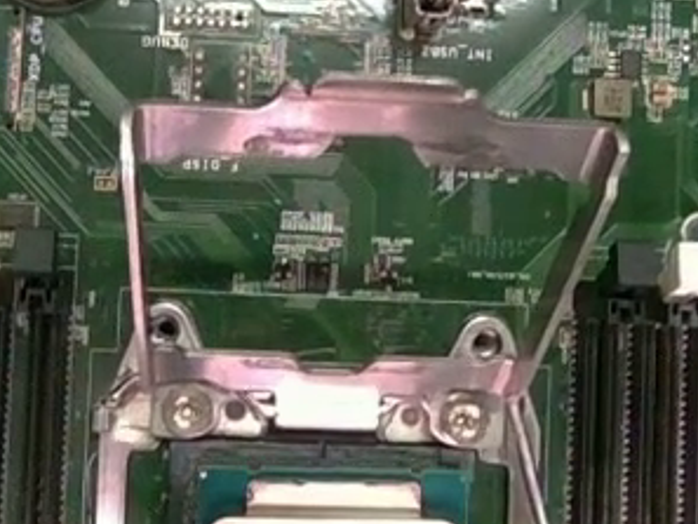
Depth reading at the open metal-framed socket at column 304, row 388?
Around 0.155 m.

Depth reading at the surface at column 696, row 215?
Around 0.172 m.

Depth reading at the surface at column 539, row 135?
Around 0.166 m.

